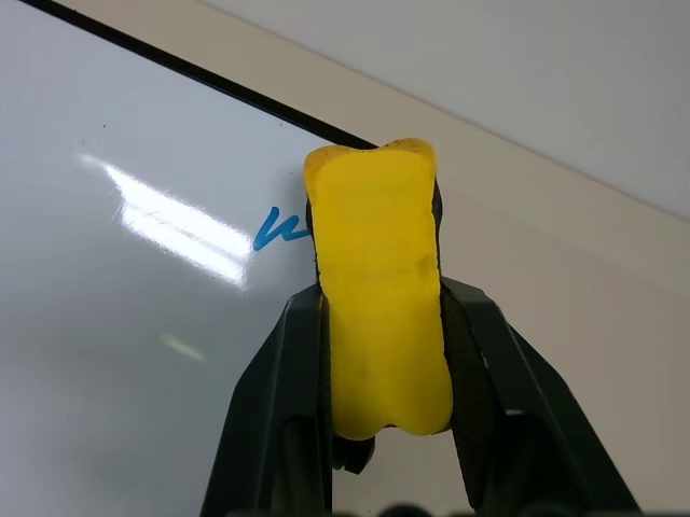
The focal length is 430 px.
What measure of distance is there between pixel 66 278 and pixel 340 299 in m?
0.08

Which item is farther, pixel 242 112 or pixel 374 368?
pixel 242 112

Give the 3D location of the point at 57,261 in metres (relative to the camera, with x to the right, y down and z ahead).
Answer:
(-0.081, 0.001, 0.121)

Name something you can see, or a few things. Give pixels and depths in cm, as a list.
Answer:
- blue squiggle (281, 229): 13.0 cm
- eraser (381, 285): 9.1 cm

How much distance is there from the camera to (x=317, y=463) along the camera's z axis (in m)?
0.07

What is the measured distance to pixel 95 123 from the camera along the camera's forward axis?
0.13m

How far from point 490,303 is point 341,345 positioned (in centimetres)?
3.1

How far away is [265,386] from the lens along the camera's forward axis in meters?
0.07

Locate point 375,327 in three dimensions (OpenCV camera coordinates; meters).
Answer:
(0.007, 0.014, 0.087)

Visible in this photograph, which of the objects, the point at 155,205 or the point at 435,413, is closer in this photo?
the point at 435,413

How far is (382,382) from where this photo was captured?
0.09 metres

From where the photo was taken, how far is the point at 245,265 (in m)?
0.13

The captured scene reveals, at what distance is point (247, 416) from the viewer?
2.50 inches

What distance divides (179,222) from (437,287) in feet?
0.26

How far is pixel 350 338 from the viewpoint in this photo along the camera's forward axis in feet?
0.28

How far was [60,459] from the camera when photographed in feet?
0.36

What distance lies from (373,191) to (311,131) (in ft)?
0.18

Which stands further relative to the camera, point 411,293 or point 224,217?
point 224,217
